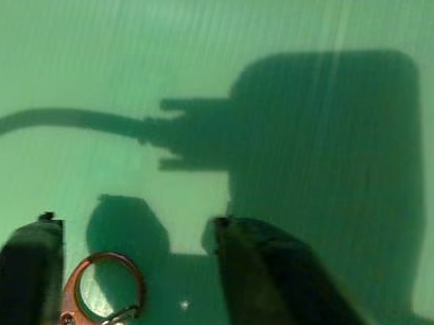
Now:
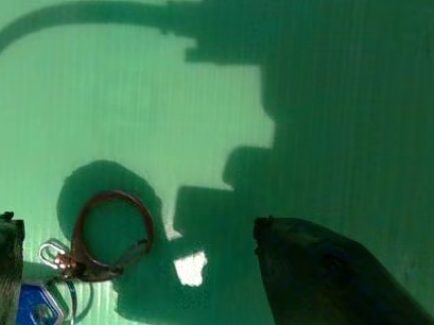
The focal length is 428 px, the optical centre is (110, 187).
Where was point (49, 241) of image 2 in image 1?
hidden
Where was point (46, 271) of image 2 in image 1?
hidden
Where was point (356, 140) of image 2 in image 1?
[306, 229]
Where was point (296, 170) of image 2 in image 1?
hidden
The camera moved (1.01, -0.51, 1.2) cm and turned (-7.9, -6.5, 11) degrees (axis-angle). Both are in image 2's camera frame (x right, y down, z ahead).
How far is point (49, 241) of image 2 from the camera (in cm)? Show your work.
Match in image 1: hidden, so can't triangulate
Depth ≈ 13.0 cm
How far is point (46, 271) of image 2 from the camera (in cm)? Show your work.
Match in image 1: hidden, so can't triangulate
Depth ≈ 13.1 cm
